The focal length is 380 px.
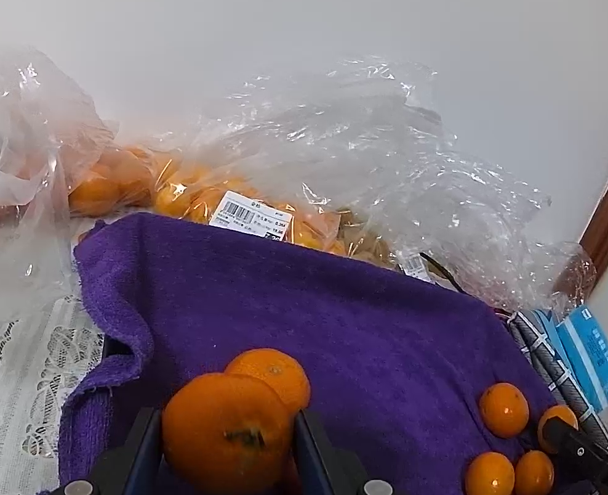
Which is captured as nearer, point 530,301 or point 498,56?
point 498,56

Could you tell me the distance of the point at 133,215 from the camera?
206 millimetres

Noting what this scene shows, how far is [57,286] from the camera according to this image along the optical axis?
0.588ft

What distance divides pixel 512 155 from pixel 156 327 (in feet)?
1.645

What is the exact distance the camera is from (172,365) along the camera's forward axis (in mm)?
165

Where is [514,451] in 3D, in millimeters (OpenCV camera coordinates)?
(166, 136, 220)

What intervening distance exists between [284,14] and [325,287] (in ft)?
0.866

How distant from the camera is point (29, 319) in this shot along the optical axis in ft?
0.501

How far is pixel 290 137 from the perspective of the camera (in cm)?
36.0

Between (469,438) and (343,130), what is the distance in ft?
0.973

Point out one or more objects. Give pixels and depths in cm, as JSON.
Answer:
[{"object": "purple towel", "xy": [295, 313], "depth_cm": 24.8}]

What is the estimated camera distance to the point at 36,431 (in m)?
0.109

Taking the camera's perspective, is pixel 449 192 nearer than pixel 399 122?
No

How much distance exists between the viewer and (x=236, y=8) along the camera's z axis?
0.307 meters

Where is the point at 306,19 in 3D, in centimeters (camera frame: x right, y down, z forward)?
(1.4, -22.8, 32.9)

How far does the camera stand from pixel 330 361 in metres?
0.223

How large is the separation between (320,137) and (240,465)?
1.078ft

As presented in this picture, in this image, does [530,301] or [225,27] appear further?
[530,301]
